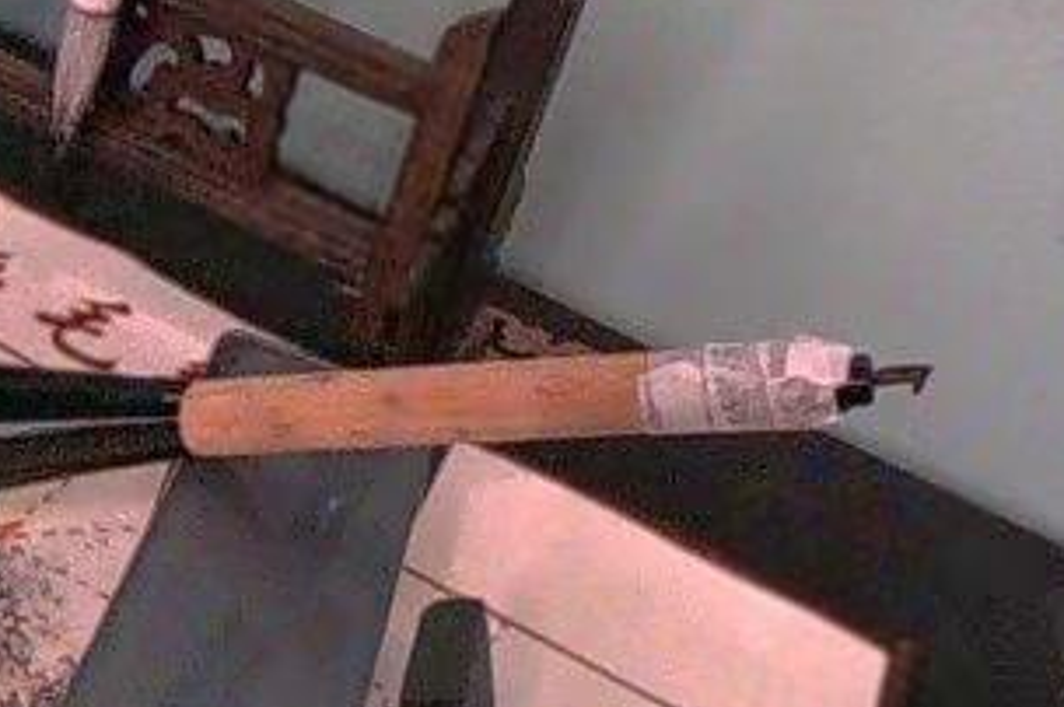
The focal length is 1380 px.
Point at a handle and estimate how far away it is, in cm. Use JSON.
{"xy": [729, 386], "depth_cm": 21.6}
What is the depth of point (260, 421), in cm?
23.1
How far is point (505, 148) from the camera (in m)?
0.31
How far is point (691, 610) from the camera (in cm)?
34.8
